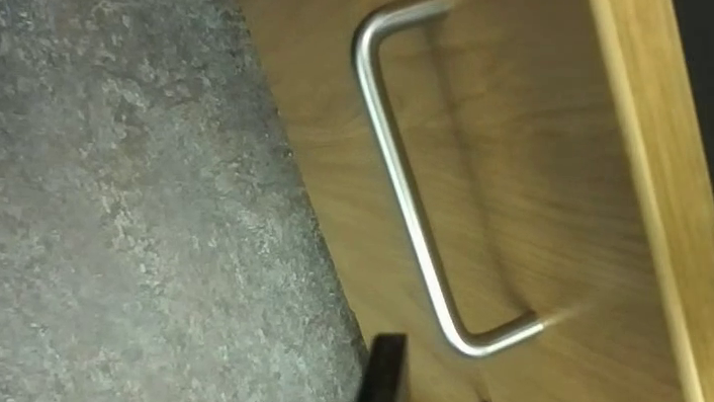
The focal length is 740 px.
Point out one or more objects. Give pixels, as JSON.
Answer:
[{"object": "drawer", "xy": [560, 202]}, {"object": "silver bar handle", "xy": [415, 213]}]

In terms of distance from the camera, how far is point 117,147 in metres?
0.86

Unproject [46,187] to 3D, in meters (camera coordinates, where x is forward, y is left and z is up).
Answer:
(0.843, 0.324, 0.011)

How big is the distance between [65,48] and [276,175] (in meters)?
0.25

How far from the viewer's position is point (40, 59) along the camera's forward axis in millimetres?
835

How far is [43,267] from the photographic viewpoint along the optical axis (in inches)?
33.39

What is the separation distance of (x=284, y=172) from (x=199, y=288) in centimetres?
16.6

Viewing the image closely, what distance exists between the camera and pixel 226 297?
89.5 centimetres

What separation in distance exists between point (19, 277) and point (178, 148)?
0.702 feet

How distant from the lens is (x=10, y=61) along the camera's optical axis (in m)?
0.83

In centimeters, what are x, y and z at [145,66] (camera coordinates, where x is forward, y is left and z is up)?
(85.9, 22.4, 14.3)

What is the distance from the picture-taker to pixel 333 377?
93.5cm

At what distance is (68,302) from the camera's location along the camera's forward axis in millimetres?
857

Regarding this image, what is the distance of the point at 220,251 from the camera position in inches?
35.05

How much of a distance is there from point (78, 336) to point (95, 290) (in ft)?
0.18
